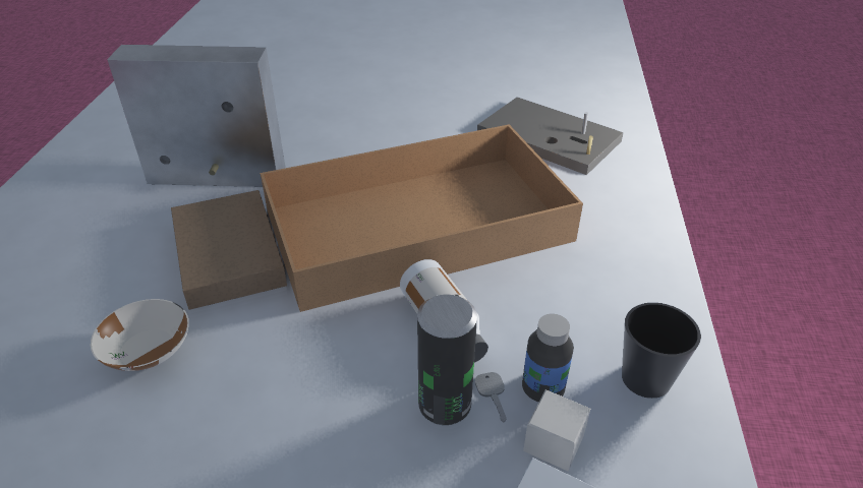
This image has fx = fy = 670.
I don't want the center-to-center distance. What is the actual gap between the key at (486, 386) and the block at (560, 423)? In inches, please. 1.1
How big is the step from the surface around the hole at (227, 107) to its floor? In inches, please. 0.6
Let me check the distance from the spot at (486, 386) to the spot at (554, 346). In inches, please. 3.8
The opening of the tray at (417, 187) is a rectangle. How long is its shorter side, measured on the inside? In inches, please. 8.0
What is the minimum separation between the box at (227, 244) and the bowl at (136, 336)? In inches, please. 0.8
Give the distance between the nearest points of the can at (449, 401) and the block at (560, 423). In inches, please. 2.5
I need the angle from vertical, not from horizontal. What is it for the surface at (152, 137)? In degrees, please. 0
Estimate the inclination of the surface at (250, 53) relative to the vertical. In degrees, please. 90
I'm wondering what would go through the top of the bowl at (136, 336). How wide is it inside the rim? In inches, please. 3.8
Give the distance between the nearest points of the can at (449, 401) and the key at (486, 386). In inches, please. 0.5
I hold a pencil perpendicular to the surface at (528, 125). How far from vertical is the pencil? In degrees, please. 0
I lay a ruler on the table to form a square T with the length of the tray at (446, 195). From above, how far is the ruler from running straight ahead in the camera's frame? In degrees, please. 21
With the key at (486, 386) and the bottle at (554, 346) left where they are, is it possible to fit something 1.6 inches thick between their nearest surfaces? no
